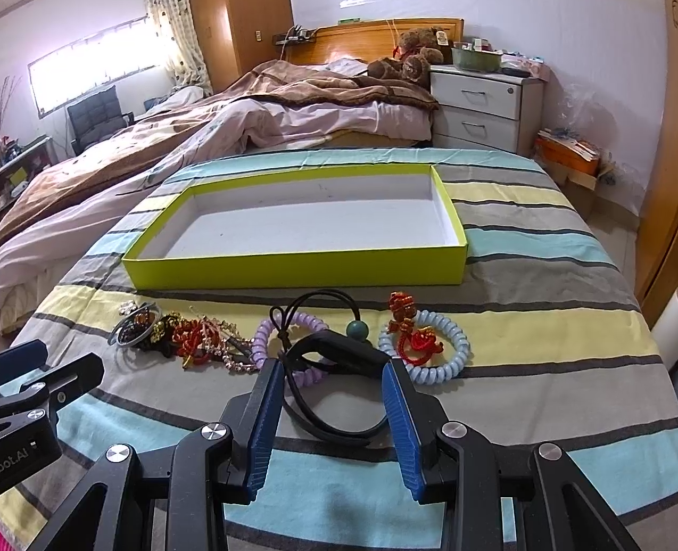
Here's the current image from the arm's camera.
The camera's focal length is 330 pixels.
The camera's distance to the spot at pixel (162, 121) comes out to 1.53 metres.
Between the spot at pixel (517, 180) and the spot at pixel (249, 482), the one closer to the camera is the spot at pixel (249, 482).
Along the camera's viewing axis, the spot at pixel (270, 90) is 1.72 metres out.
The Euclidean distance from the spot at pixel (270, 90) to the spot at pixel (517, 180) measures 1.80 metres.
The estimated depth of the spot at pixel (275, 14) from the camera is 1.92 metres.
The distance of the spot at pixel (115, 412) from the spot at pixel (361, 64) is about 1.94 metres.
